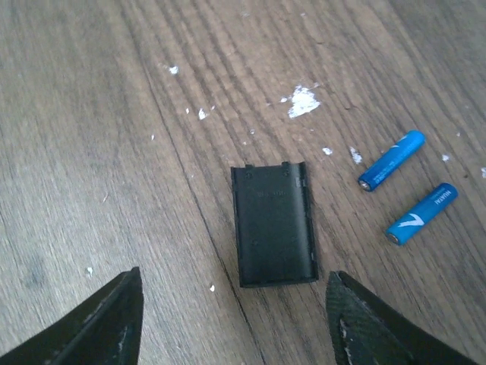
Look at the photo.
The gripper backs away from the small blue battery located at (x=411, y=142) by moving to the left.
Gripper direction (vertical, image) to get away from the small blue battery located at (x=411, y=142): down.
compared to the black cover located at (x=270, y=194), the small blue battery located at (x=411, y=142) is more to the right in this shot.
